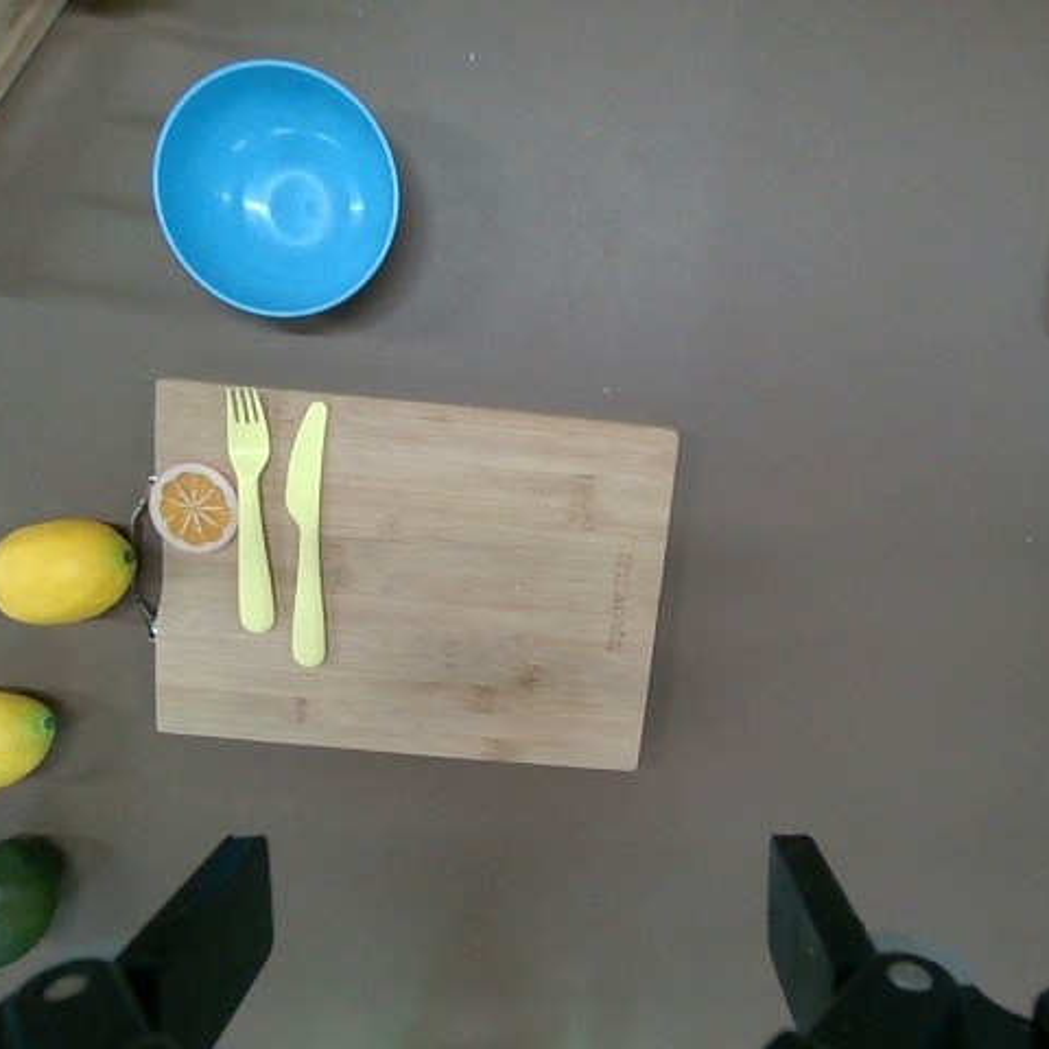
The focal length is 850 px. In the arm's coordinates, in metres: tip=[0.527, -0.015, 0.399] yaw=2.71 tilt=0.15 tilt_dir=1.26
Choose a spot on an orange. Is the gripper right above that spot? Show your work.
Orange: at (191, 497)
Going straight down, the gripper lands at: (547, 486)
Error right in the image ≈ -0.226 m
Error up in the image ≈ -0.002 m
Image right, in the arm's axes = (cos(yaw), sin(yaw)) = (cos(2.71), sin(2.71)) = (-0.908, 0.418)
Image up, in the arm's axes = (-sin(yaw), cos(yaw)) = (-0.418, -0.908)
Move = error right × image right + error up × image up = -0.226 × (-0.908, 0.418) + (-0.002) × (-0.418, -0.908) = (0.206, -0.093) m
Goal = tip + move = (0.527, -0.015) + (0.206, -0.093) = (0.733, -0.108) m
Length of the move = √(0.206² + (-0.093)²) = 0.226 m
Lined up (within 0.02 m)? 0.226 ≥ 0.02, so no
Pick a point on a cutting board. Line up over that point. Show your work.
Cutting board: at (492, 540)
Going straight down, the gripper lands at: (547, 486)
Error right in the image ≈ -0.036 m
Error up in the image ≈ -0.036 m
Image right, in the arm's axes = (cos(yaw), sin(yaw)) = (cos(2.71), sin(2.71)) = (-0.908, 0.418)
Image up, in the arm's axes = (-sin(yaw), cos(yaw)) = (-0.418, -0.908)
Move = error right × image right + error up × image up = -0.036 × (-0.908, 0.418) + (-0.036) × (-0.418, -0.908) = (0.048, 0.018) m
Goal = tip + move = (0.527, -0.015) + (0.048, 0.018) = (0.575, 0.003) m
Length of the move = √(0.048² + 0.018²) = 0.051 m
Lined up to begin with (within 0.02 m)? 0.051 ≥ 0.02, so no
